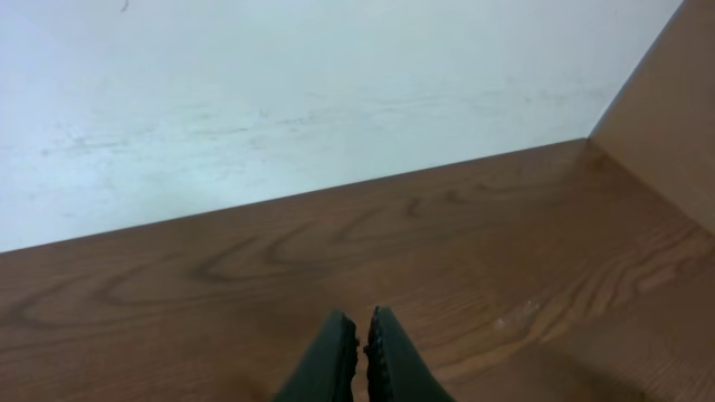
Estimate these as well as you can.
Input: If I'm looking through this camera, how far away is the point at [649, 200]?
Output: roughly 72.9 cm
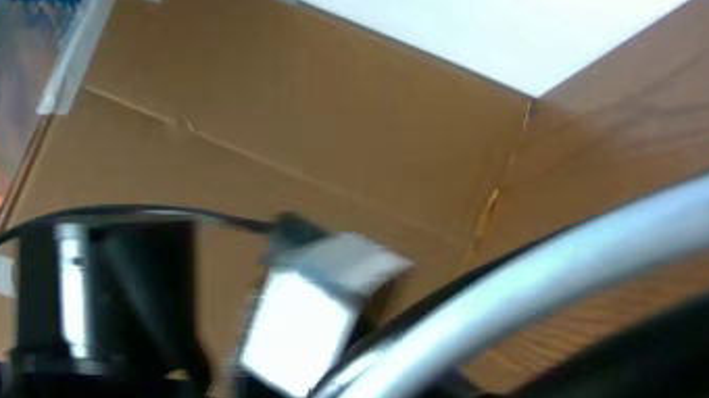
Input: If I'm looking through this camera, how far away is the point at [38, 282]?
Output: roughly 24.3 cm
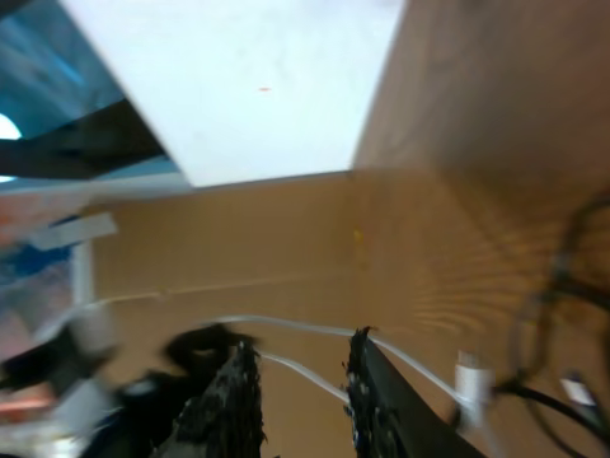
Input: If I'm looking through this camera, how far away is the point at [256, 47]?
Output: roughly 49.0 cm
